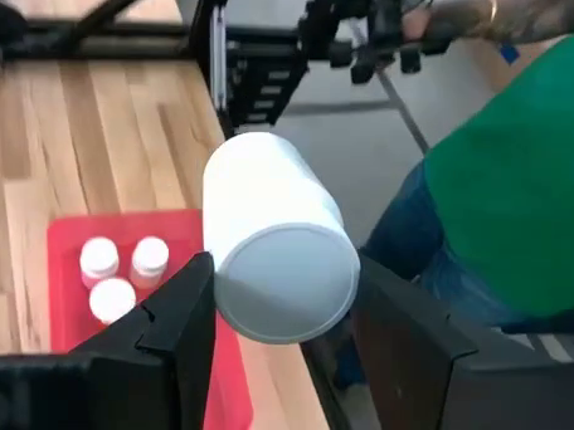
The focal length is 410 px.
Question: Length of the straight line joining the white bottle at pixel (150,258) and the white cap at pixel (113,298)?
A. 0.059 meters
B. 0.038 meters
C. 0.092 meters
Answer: A

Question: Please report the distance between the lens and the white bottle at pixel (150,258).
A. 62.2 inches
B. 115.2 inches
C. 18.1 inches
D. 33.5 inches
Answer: C

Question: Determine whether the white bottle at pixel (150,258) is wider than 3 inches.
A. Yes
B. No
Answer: B

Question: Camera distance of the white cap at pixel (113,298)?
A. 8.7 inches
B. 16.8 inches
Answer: B

